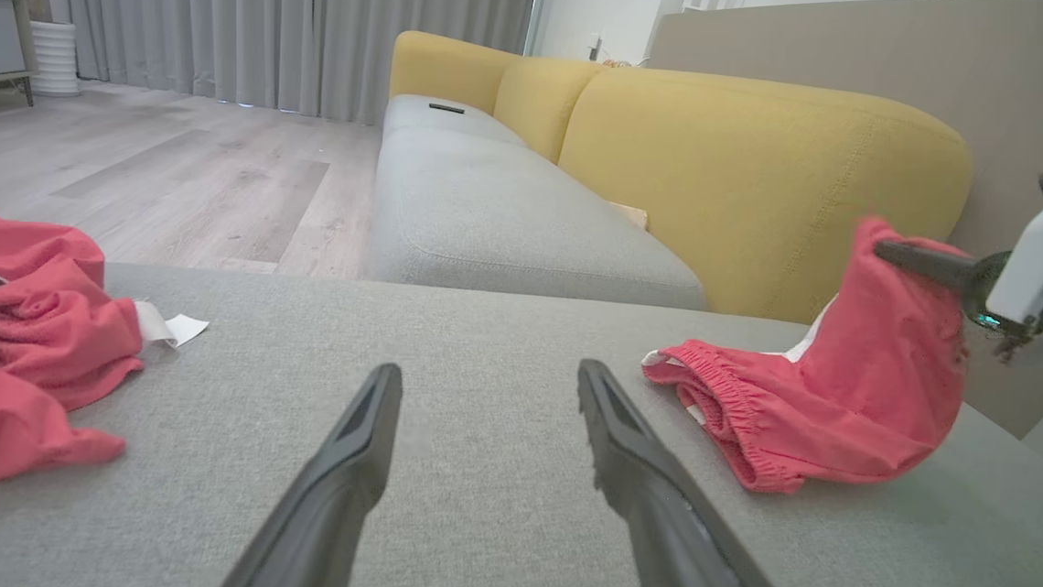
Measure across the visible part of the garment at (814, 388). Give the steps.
Actual size ≈ 19.1 cm
Edge pixels: (719, 448), (958, 300)
Size in pixels = √((958 − 719)² + (448 − 300)²) = 281 px
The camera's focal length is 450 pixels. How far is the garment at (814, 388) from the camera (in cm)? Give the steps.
Depth = focal length × actual size ÷ size in pixels = 450 × 19.1 ÷ 281 = 30.6 cm
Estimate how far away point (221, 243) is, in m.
1.272
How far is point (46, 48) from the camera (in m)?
2.218
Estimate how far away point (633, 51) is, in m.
1.821
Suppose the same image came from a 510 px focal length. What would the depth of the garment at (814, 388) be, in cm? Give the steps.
Depth = focal length × actual size ÷ size in pixels = 510 × 19.1 ÷ 281 = 34.7 cm
